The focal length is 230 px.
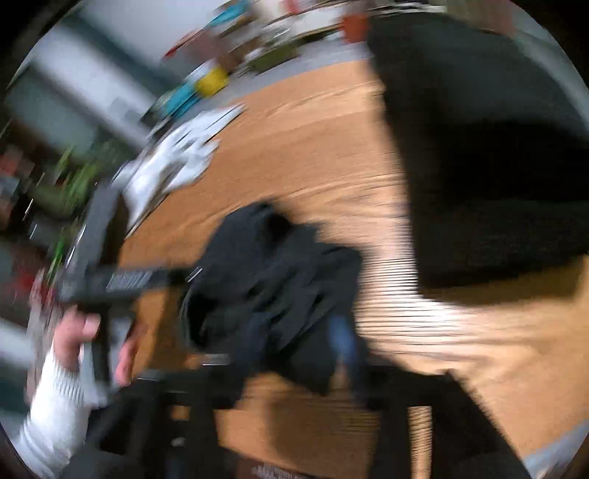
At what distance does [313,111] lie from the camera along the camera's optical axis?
1.083 ft

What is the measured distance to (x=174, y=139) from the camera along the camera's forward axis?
1.429ft

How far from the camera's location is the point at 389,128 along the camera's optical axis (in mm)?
254

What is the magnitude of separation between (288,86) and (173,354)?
1.868 ft

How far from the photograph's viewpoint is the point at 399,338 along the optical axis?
0.574ft

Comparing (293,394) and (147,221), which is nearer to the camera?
(293,394)

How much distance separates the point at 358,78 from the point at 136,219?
573 millimetres

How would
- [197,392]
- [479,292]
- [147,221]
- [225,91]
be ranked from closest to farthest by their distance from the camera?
[197,392] < [479,292] < [147,221] < [225,91]

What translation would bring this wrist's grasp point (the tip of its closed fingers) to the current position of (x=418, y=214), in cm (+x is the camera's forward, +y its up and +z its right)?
(3.1, 7.1, 9.6)

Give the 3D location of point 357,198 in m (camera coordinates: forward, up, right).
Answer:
(0.239, 0.066, 0.068)

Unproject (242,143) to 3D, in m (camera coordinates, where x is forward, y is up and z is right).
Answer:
(0.376, 0.212, -0.100)

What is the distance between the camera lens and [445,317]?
0.535ft

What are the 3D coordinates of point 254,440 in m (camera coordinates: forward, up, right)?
(0.189, -0.202, -0.046)

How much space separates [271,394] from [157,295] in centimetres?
25.9

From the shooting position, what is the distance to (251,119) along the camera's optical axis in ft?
1.318

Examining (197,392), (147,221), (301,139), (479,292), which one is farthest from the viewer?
(147,221)

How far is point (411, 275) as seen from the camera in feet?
0.622

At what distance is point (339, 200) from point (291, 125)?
0.189 meters

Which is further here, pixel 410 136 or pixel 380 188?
pixel 380 188

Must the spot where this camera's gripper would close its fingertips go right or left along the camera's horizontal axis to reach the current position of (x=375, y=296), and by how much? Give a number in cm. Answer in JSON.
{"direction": "right", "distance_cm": 7.1}

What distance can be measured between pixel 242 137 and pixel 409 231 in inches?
13.73

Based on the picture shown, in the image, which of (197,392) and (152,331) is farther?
(152,331)

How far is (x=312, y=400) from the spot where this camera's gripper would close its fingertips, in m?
0.115

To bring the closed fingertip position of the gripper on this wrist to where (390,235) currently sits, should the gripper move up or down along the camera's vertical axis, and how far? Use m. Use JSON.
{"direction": "up", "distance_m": 0.058}

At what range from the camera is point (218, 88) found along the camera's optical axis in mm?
1694

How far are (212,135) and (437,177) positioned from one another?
472 millimetres

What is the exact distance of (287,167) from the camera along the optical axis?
30.0cm
